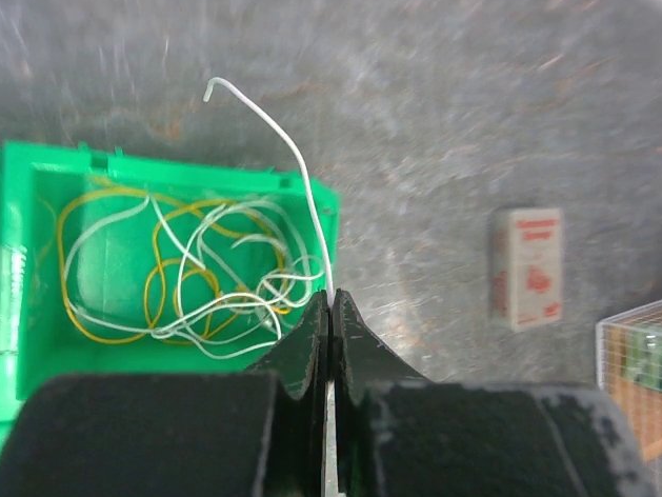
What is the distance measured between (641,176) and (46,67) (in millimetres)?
593

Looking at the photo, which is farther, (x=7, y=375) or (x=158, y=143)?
(x=158, y=143)

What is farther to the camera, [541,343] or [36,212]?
[541,343]

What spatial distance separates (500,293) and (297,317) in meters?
0.21

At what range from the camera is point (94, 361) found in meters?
0.23

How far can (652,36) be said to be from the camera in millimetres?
478

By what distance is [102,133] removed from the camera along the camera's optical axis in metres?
0.25

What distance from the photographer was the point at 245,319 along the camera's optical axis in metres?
0.29

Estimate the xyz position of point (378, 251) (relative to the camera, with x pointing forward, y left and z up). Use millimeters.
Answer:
(340, -39, -2)

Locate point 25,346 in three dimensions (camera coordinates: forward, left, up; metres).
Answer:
(0.182, 0.134, -0.043)

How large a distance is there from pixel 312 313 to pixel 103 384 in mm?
88

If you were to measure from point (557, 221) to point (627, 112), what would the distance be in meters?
0.20

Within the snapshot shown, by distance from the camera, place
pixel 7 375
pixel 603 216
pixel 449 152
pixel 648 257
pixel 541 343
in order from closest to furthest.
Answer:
pixel 7 375 < pixel 449 152 < pixel 541 343 < pixel 603 216 < pixel 648 257

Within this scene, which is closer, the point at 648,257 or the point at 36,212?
the point at 36,212

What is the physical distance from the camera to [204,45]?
0.28m

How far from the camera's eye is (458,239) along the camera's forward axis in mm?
375

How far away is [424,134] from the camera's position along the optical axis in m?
0.35

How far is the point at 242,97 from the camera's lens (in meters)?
0.28

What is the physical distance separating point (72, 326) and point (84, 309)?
0.040 feet

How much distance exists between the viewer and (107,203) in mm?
254

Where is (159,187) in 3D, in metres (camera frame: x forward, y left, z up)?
(0.252, 0.104, 0.037)

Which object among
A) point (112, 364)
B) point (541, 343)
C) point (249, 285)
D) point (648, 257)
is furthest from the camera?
point (648, 257)

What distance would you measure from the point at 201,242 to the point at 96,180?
0.07 metres
